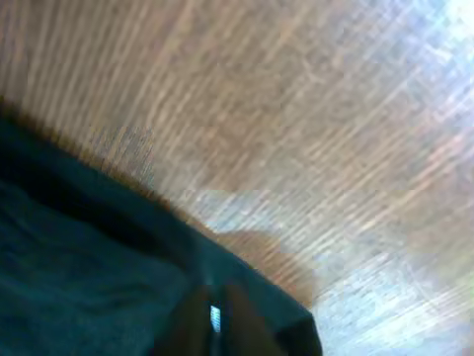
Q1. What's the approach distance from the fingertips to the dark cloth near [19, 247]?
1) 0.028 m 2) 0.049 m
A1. 1

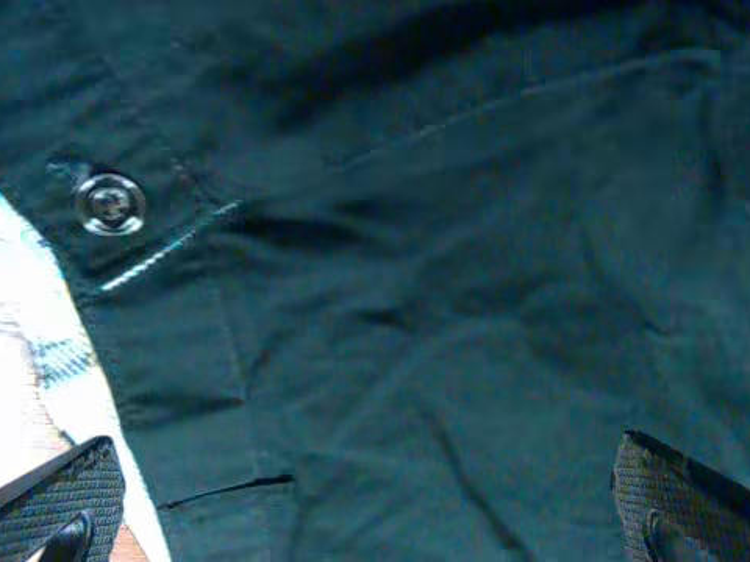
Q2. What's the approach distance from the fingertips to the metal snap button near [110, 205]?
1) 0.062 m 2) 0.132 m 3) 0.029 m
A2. 1

